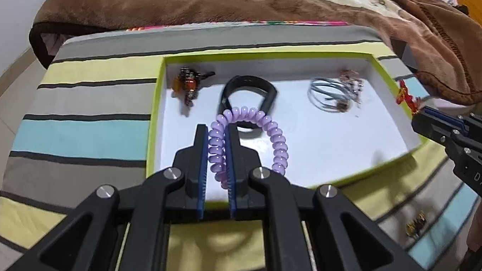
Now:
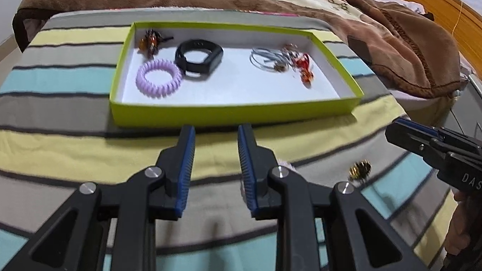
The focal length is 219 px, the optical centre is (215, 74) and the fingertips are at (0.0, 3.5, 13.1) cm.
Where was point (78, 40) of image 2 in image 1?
[97, 77]
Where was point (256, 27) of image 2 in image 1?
[310, 53]
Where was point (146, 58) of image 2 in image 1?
[184, 105]
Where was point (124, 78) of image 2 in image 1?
[159, 136]
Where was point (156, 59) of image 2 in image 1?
[197, 106]
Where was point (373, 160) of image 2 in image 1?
[427, 210]
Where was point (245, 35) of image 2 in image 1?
[299, 64]
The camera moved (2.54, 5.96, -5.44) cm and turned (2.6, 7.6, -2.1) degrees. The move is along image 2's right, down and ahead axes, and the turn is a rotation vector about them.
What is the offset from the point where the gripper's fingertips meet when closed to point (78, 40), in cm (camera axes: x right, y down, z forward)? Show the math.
Match in image 1: (97, 77)
Lens distortion: too large to triangulate
Depth ~ 28.0 cm
Right of the camera ~ -20.7 cm
Down from the camera ~ -5.0 cm
From the fingertips = (right, down, depth) - fingertips = (-20.7, -5.0, 28.0) - (0.0, 3.5, 13.1) = (-20.7, -8.5, 14.9) cm
Between the fingers? no
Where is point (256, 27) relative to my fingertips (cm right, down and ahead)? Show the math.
Match in image 1: (310, 53)
Lens distortion: small
Corrected for the turn = (310, 53) rotated by (-2.6, -7.6, 2.1) degrees = (277, 67)
Shift in y = 67 - 27 = 40 px
Pixels from centre = 67 - 74 = -7 px
Depth = (focal length * move down - pixels from centre * move ahead) / shift = (219 * 5.96 - (-7) * (-5.44)) / 40 = (1305.24 - 38.08) / 40 = 1267.16 / 40 = 31.7 cm
Right of the camera ~ 6.1 cm
Down from the camera ~ -6.9 cm
From the fingertips = (right, down, depth) - fingertips = (6.1, -6.9, 31.7) - (0.0, 3.5, 13.1) = (6.1, -10.4, 18.6) cm
Between the fingers? no
